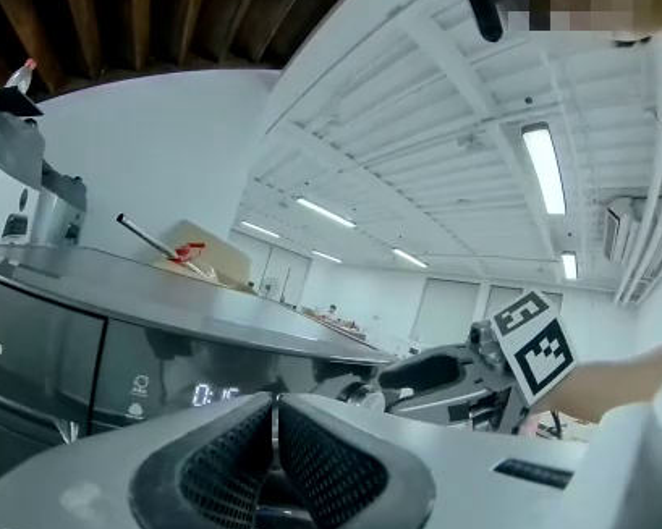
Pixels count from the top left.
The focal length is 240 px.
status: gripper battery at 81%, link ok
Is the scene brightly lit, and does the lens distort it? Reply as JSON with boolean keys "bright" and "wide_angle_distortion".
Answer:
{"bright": true, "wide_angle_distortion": true}
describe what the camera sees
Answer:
A wide-angle wrist view of a bright white room, with dark gripper fingers at the bottom, an appliance with a lit digital display behind them, a counter with items on it, and an arm beside a device carrying black-and-white square markers on the right.
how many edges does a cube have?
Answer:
A cube has 12 edges.
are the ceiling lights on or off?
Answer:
The ceiling lights are on.
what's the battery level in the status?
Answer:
The gripper battery is at 81%.
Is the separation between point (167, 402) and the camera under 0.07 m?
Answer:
No
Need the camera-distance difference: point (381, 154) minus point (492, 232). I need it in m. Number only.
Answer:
-0.90
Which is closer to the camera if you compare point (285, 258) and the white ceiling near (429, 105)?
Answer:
white ceiling near (429, 105)
